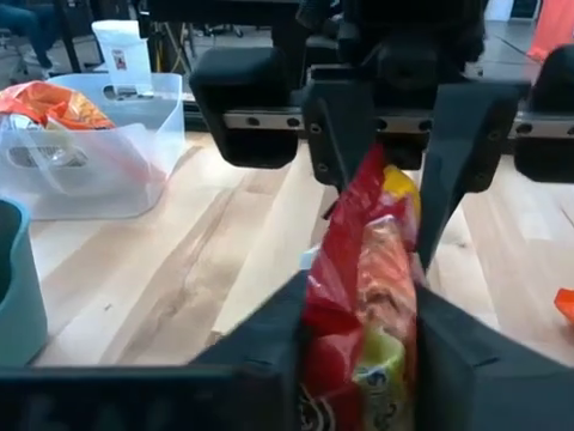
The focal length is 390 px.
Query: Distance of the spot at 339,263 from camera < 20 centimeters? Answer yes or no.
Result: yes
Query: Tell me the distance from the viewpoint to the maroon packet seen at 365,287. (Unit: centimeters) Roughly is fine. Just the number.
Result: 9
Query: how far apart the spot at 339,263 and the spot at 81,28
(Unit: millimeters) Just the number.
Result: 4779
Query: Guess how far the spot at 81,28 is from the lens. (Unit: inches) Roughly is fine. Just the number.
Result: 157
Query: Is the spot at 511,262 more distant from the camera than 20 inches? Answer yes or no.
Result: no
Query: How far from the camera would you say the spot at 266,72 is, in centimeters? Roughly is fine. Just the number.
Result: 17
